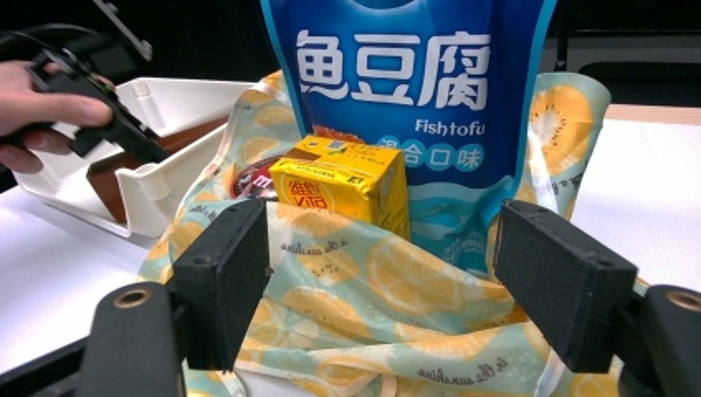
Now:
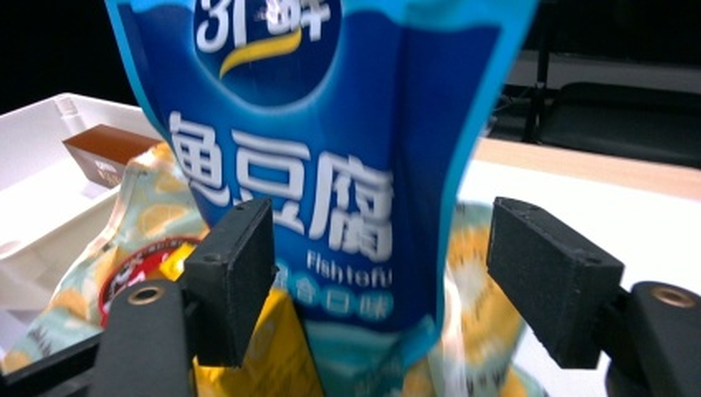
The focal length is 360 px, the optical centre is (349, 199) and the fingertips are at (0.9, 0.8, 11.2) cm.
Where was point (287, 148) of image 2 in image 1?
[401, 39]
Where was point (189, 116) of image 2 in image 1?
[316, 32]
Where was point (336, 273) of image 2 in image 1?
[441, 130]
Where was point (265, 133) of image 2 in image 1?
[383, 31]
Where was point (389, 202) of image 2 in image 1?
[487, 58]
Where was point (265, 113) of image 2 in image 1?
[385, 13]
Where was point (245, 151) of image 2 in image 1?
[365, 48]
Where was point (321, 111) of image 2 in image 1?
[431, 5]
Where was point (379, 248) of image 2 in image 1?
[478, 97]
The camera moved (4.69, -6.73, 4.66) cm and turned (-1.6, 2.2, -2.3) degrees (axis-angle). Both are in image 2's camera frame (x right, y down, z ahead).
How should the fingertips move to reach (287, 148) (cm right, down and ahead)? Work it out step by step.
Same point in image 1: (401, 39)
Lens distortion: small
Corrected for the turn = (401, 39) rotated by (1.6, -2.2, 2.3) degrees = (394, 30)
Parallax in y = 30 − 148 = -118 px
Pixels from centre = 30 − 199 = -169 px
Depth = (focal length × move down − pixels from centre × move ahead) ÷ parallax = (360 × (-6.73) − (-169) × 4.66) ÷ (-118) = (-2422.8 − (-787.54)) ÷ (-118) = -1635.26 ÷ (-118) = 13.9 cm
Right of the camera = (x − centre x) × depth ÷ focal length = (287 − 349) × 13.9 ÷ 360 = -2.4 cm
Down from the camera = (y − centre y) × depth ÷ focal length = (148 − 199) × 13.9 ÷ 360 = -2.0 cm
From the fingertips = (right, down, depth) − fingertips = (-2.4, -2.0, 13.9) − (0.9, 0.8, 11.2) = (-3.3, -2.8, 2.7) cm
Would closing now pinch that exact spot? no
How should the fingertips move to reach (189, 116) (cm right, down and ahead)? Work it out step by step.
Same point in image 1: (316, 32)
Lens distortion: small
Corrected for the turn = (316, 32) rotated by (1.6, -2.2, 2.3) degrees = (309, 17)
Parallax in x = 309 − 189 = 120 px
Pixels from centre = 309 − 349 = -40 px
Depth = (focal length × move right − pixels from centre × move ahead) ÷ parallax = (360 × 4.69 − (-40) × 4.66) ÷ 120 = (1688.4 − (-186.4)) ÷ 120 = 1874.8 ÷ 120 = 15.6 cm
Right of the camera = (x − centre x) × depth ÷ focal length = (189 − 349) × 15.6 ÷ 360 = -6.9 cm
Down from the camera = (y − centre y) × depth ÷ focal length = (116 − 199) × 15.6 ÷ 360 = -3.6 cm
From the fingertips = (right, down, depth) − fingertips = (-6.9, -3.6, 15.6) − (0.9, 0.8, 11.2) = (-7.8, -4.4, 4.4) cm
Would closing now pinch that exact spot? no
